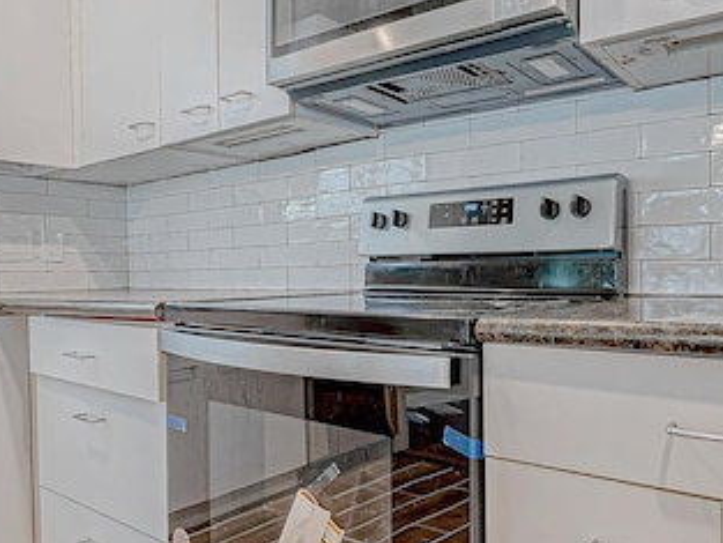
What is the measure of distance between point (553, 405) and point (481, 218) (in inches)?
29.7

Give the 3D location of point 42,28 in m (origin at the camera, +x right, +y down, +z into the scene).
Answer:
(-1.04, -0.82, 2.42)

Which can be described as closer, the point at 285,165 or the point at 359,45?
the point at 359,45

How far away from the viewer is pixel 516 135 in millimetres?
1581

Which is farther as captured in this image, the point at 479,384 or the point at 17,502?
the point at 17,502

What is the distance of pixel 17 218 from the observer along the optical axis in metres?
2.70

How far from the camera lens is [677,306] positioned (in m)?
1.05

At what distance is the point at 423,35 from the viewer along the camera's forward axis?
130cm

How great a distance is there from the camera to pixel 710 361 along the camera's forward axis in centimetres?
73

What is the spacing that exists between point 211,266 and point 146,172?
44 centimetres

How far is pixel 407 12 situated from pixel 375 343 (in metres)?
0.70

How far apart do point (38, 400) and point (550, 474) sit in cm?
169

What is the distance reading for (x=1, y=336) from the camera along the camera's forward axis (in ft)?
7.23

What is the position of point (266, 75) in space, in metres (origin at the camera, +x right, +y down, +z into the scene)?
(-0.22, -0.49, 1.67)

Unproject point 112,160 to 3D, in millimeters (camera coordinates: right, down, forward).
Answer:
(-789, -371, 2346)

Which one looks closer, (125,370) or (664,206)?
(664,206)

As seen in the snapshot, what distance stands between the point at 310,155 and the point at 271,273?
413mm

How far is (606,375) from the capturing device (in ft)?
2.72

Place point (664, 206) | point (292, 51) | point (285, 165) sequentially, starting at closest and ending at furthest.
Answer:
point (664, 206)
point (292, 51)
point (285, 165)

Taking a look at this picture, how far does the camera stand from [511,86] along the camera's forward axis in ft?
4.76

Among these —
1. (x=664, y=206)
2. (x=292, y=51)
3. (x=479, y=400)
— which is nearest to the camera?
(x=479, y=400)

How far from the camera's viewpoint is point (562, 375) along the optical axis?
0.87m

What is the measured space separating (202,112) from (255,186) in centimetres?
43
